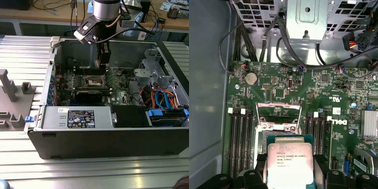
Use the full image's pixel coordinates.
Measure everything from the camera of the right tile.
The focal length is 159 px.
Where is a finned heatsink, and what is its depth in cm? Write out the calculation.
Pixel: (376, 124)
Endpoints: (375, 137), (376, 111)
Apparent size = sqrt((376 - 375)**2 + (137 - 111)**2) = 26 px
True size ~ 4.1 cm
Depth = focal length * true size / apparent size = 159 * 4.1 / 26 = 25.1 cm
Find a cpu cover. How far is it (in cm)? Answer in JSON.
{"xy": [278, 109], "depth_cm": 26.6}
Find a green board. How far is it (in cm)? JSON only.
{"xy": [341, 92], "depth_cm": 26.4}
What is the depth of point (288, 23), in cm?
18.7
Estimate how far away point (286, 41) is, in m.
0.199
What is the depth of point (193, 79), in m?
0.172
